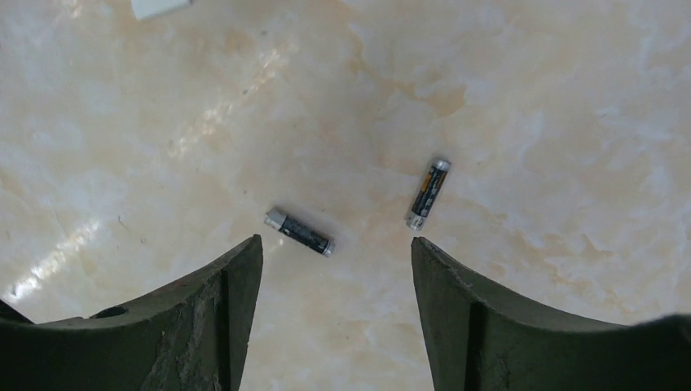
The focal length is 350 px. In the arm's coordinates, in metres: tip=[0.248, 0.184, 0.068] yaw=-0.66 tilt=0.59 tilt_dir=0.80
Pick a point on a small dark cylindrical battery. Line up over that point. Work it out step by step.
Small dark cylindrical battery: at (286, 224)
Going straight down, the gripper lands at: (330, 205)
Error right in the image ≈ -0.025 m
Error up in the image ≈ -0.010 m
Image right, in the arm's axes = (cos(yaw), sin(yaw)) = (cos(-0.66), sin(-0.66)) = (0.790, -0.613)
Image up, in the arm's axes = (-sin(yaw), cos(yaw)) = (0.613, 0.790)
Move = error right × image right + error up × image up = -0.025 × (0.790, -0.613) + (-0.010) × (0.613, 0.790) = (-0.026, 0.007) m
New position = tip + move = (0.248, 0.184) + (-0.026, 0.007) = (0.222, 0.191) m
Distance to move = √((-0.026)² + 0.007²) = 0.027 m
Already lined up (within 0.02 m)? 0.027 ≥ 0.02, so no
